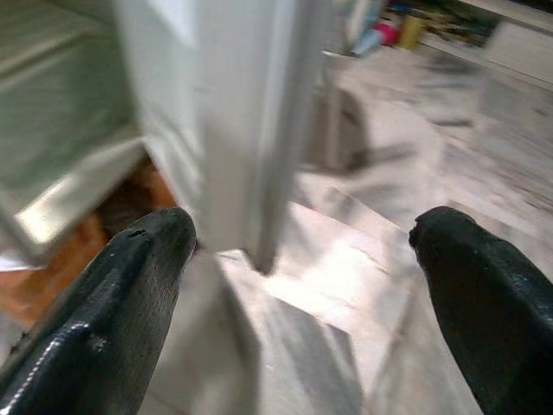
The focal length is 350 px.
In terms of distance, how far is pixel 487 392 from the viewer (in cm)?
7.2

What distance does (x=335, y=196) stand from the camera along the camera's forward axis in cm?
115.2

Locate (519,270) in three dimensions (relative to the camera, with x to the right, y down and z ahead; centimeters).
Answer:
(4.6, 1.2, 6.8)

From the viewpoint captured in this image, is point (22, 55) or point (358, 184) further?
point (358, 184)

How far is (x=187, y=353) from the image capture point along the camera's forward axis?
797mm

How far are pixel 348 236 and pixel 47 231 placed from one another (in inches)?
29.56

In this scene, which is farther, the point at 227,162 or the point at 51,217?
the point at 51,217

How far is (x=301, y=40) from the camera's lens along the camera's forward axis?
30.9 cm

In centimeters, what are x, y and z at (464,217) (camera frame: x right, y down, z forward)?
(4.9, 0.3, 9.3)

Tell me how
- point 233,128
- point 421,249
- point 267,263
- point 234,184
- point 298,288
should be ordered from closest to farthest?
point 421,249, point 233,128, point 234,184, point 267,263, point 298,288

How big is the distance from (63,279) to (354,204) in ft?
2.682

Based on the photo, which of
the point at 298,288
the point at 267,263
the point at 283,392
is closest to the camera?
the point at 267,263

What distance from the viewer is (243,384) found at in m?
0.770

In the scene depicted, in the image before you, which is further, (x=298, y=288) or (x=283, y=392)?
(x=298, y=288)

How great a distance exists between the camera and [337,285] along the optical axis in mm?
939

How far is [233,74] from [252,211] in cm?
22.6

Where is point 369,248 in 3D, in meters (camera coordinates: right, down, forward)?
(0.270, 0.119, 1.036)

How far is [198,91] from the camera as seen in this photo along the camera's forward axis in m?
0.375

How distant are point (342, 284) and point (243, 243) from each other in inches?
16.95

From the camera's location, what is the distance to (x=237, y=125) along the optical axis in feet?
1.321

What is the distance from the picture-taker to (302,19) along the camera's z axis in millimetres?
296

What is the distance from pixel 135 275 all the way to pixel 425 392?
0.924m

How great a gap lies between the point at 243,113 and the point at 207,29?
9.5cm
